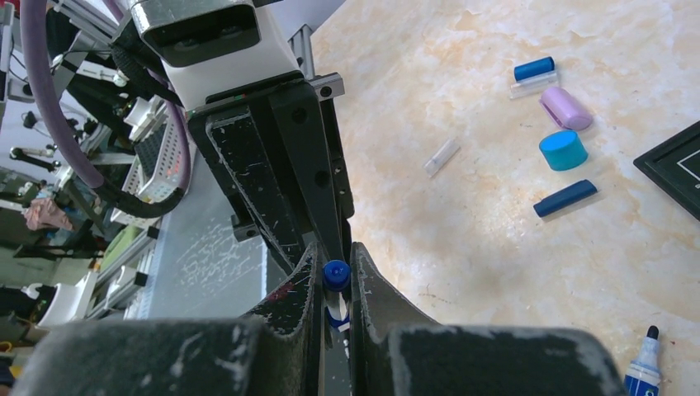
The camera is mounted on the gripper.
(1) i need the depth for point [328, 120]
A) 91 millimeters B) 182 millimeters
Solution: B
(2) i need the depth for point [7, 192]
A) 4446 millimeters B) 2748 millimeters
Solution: B
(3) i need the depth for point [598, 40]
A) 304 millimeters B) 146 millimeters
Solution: A
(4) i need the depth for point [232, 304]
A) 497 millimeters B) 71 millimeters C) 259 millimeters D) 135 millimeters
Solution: A
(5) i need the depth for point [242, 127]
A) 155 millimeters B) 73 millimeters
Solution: A
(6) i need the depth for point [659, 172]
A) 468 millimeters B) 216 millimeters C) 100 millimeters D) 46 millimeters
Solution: B
